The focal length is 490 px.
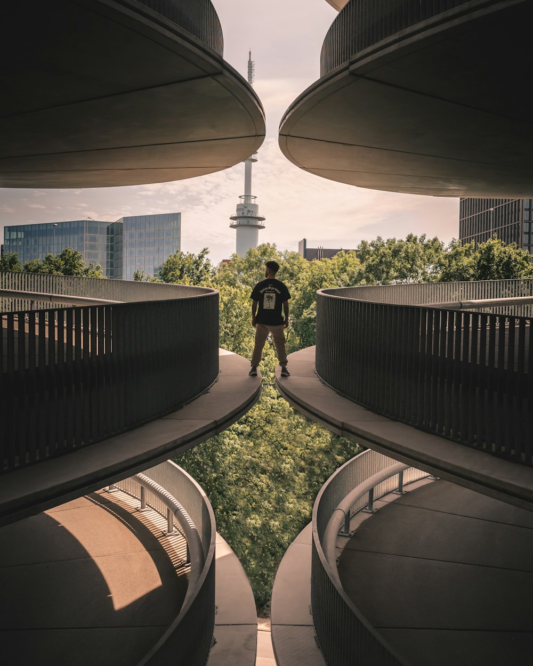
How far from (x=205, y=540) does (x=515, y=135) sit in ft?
30.0

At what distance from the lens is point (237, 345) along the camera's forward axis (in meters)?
38.1

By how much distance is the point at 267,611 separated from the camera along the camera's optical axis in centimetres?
3547

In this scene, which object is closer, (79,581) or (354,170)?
(79,581)

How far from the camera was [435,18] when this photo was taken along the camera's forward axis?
195 inches

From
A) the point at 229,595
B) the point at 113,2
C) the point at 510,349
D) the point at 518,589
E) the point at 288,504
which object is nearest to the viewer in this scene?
the point at 113,2

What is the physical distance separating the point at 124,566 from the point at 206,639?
6.68 ft

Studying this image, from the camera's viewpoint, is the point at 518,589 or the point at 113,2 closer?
the point at 113,2

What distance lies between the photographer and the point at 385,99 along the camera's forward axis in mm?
6859

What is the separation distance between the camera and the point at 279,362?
10523 mm

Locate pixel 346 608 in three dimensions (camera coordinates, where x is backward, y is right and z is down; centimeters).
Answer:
(-710, 115, 398)

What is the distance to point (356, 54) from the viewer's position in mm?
5996

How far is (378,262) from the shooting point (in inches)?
1903

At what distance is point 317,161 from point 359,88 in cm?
465

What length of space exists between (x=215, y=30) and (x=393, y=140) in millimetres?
3816

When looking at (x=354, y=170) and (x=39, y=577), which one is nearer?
(x=39, y=577)

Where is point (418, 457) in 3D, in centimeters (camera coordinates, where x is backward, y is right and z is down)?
(-594, 183, 151)

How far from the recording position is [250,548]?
33406mm

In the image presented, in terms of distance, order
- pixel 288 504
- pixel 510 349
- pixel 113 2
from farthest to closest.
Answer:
pixel 288 504
pixel 510 349
pixel 113 2

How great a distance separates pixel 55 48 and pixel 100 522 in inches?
363

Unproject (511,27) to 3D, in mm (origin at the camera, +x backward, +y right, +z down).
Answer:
(-4836, 2412, -3005)

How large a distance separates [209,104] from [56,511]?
9269 millimetres

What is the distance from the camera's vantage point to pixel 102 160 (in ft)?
36.4
